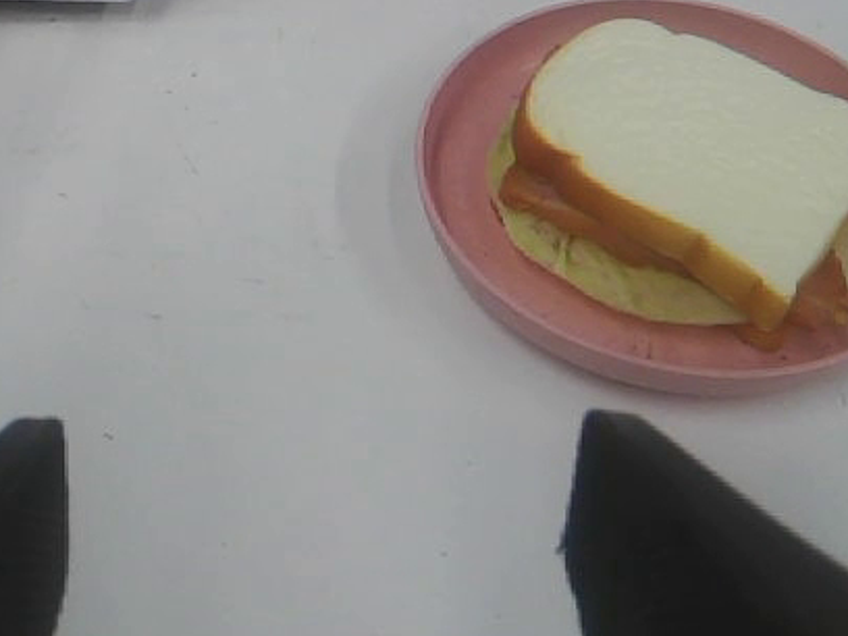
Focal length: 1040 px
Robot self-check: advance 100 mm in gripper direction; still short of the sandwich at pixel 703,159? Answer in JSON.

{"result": true}

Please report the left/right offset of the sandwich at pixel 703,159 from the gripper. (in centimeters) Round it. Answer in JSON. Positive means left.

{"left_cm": -15}

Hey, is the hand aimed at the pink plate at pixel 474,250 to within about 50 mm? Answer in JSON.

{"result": false}

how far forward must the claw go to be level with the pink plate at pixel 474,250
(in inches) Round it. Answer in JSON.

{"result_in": 11}

